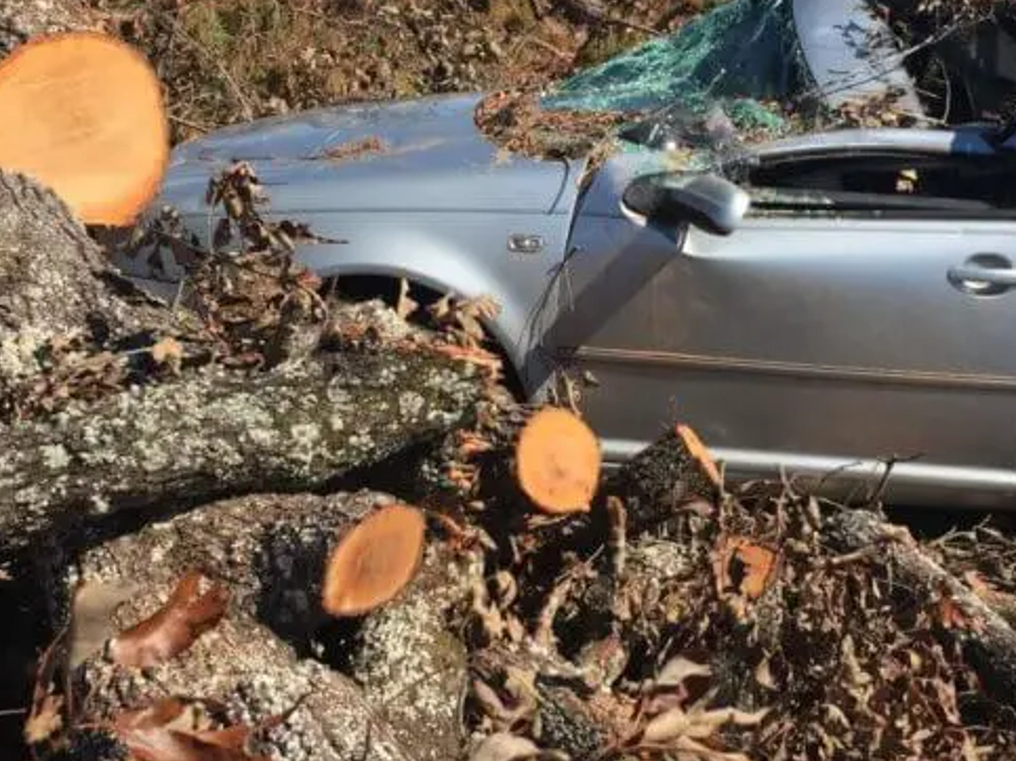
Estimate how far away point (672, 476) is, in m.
3.920
